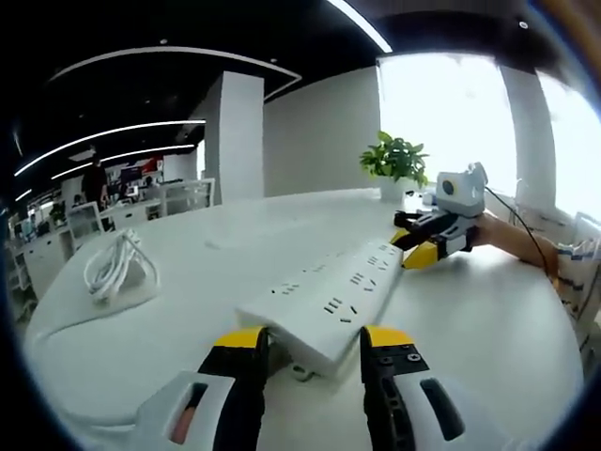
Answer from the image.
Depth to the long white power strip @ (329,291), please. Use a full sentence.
The photo places the long white power strip @ (329,291) at a depth of 14.4 centimeters.
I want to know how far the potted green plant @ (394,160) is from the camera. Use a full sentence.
In camera coordinates, the potted green plant @ (394,160) has a depth of 85.7 centimeters.
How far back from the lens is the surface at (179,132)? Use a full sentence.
The surface at (179,132) lies at roughly 388.4 centimeters from the camera.
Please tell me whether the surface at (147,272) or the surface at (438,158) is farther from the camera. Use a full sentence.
In terms of distance to the camera, between the surface at (147,272) and the surface at (438,158) the larger belongs to the surface at (438,158).
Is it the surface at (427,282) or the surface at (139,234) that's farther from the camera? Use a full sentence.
Given the surface at (427,282) and the surface at (139,234), the farther one from the lens is the surface at (139,234).
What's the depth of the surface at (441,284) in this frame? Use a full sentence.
Measured from the camera, the surface at (441,284) is 20.5 centimeters away.
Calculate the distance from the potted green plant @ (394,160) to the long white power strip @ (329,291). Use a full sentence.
Between the potted green plant @ (394,160) and the long white power strip @ (329,291), the distance is 91.6 centimeters.
